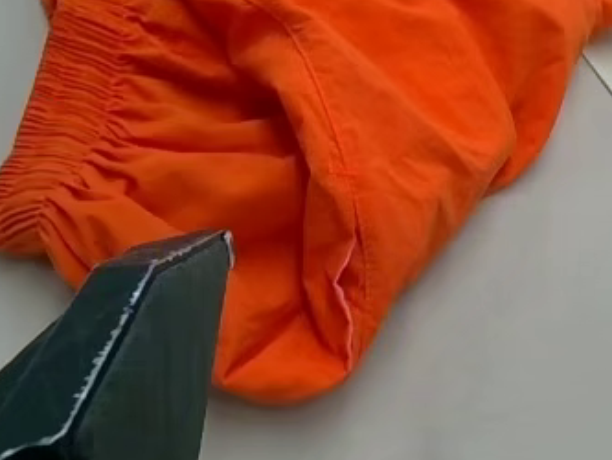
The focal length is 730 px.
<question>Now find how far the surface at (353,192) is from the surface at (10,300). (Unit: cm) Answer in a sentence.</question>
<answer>Measured point to point, the surface at (10,300) and the surface at (353,192) are 11 centimeters apart.</answer>
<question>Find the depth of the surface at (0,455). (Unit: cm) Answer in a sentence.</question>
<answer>From the lens, the surface at (0,455) is about 6 centimeters away.</answer>
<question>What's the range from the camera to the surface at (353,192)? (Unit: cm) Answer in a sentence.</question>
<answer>In this image, the depth of the surface at (353,192) is roughly 24 centimeters.</answer>
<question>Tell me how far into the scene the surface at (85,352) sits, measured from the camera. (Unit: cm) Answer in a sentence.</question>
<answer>In this image, the depth of the surface at (85,352) is roughly 7 centimeters.</answer>
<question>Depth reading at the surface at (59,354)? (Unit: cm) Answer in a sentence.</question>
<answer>The distance between the lens and the surface at (59,354) is 7 centimeters.</answer>
